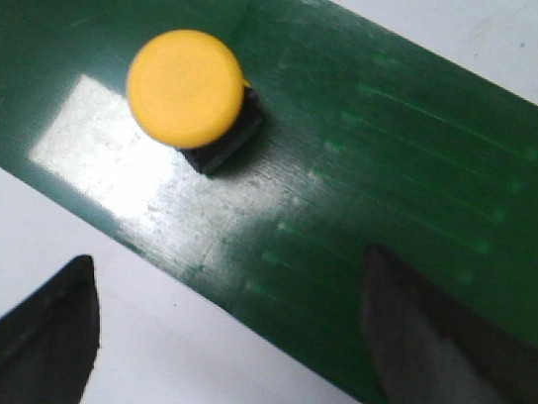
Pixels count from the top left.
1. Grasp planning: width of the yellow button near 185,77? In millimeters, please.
36 mm
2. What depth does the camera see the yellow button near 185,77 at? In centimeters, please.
14.9 cm
